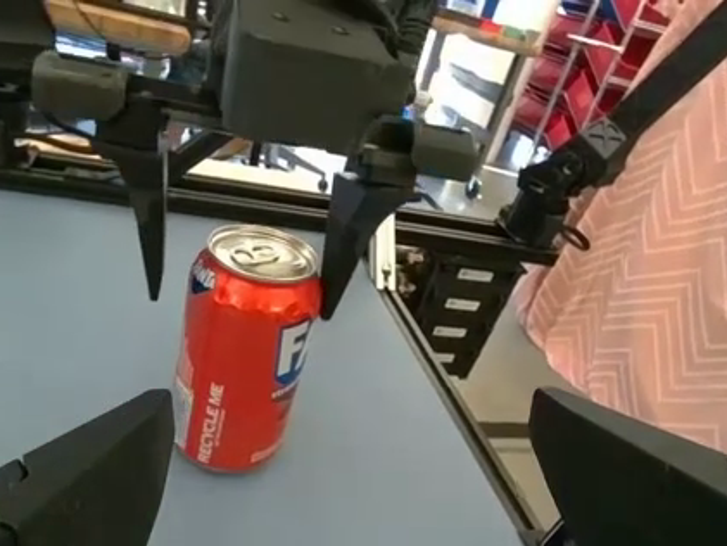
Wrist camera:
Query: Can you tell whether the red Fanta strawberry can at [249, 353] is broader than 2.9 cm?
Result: yep
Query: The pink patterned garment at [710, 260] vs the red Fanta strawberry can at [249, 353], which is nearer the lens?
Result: the red Fanta strawberry can
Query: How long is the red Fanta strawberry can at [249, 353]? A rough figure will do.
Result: 13 cm
